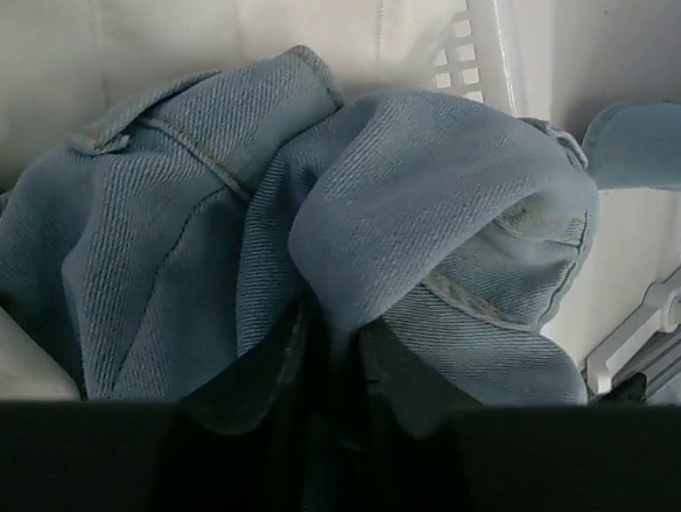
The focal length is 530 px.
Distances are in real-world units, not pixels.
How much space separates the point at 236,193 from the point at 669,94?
25.07 inches

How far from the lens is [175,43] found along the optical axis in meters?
0.234

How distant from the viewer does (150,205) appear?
0.139 m

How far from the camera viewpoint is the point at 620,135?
1.432ft

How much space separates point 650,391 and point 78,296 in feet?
2.532

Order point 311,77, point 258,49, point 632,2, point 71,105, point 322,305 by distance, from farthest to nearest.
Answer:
point 632,2 > point 258,49 > point 71,105 > point 311,77 > point 322,305

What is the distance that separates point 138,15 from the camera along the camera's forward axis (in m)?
0.222

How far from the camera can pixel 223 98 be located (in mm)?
151

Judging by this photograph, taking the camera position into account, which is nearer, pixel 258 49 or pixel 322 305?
pixel 322 305

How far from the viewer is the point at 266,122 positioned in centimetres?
15.4

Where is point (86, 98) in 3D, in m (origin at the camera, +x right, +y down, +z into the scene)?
(-0.104, -0.065, 0.216)

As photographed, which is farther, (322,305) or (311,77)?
(311,77)

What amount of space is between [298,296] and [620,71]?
0.515 m

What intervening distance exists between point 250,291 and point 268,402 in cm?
6.6

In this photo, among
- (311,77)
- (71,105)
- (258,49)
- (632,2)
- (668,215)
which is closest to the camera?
(311,77)

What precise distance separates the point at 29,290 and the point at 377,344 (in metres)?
0.106

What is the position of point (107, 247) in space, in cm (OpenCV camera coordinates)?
(-5.9, -0.2, 13.3)

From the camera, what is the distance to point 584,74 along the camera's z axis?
47.6cm

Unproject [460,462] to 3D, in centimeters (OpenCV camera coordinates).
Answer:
(0.8, 1.4, 3.8)

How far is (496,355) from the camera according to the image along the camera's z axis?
149 millimetres

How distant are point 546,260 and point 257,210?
8.8 cm

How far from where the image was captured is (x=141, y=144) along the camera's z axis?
14.5 cm

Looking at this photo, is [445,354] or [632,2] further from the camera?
[632,2]
